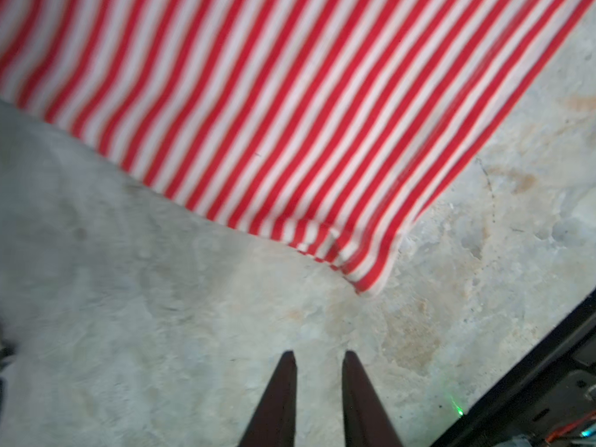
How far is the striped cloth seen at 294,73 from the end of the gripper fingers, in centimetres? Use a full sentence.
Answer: From the end effector fingertips to the striped cloth seen at 294,73 it is 9.7 cm.
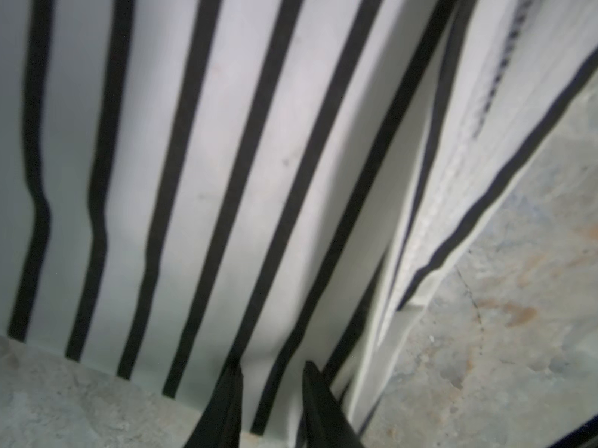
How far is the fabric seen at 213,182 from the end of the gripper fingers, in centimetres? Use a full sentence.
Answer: From the end effector fingertips to the fabric seen at 213,182 it is 6.8 cm.
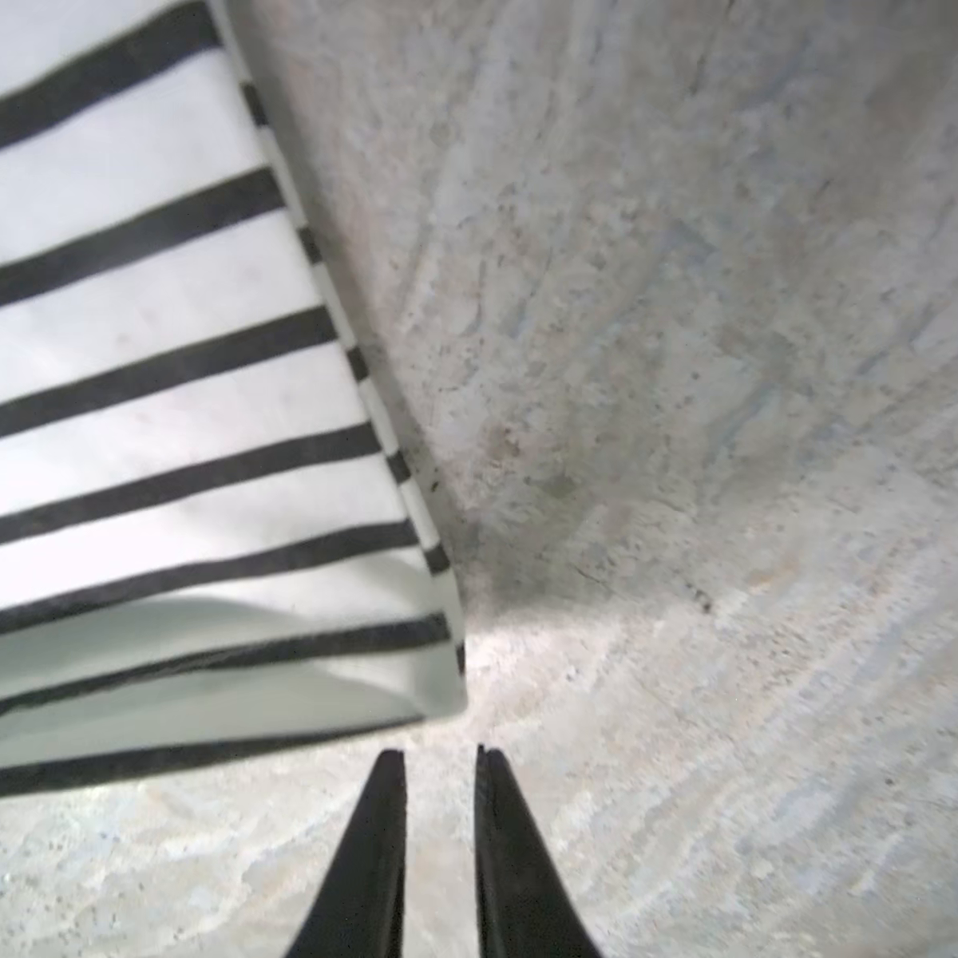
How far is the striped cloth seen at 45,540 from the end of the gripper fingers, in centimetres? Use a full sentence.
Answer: From the end effector fingertips to the striped cloth seen at 45,540 it is 8.1 cm.
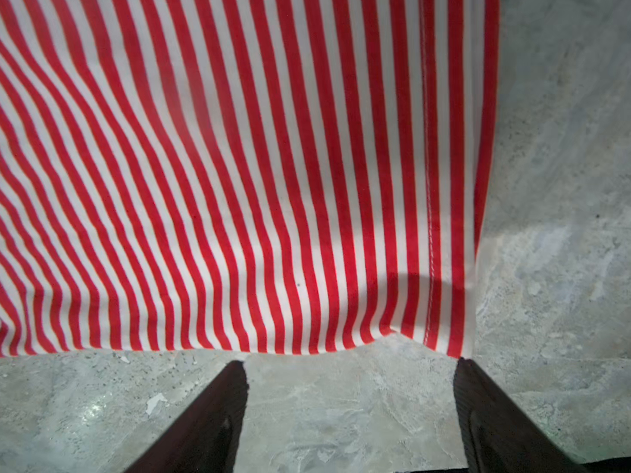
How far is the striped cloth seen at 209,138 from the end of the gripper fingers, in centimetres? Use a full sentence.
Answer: From the end effector fingertips to the striped cloth seen at 209,138 it is 9.7 cm.
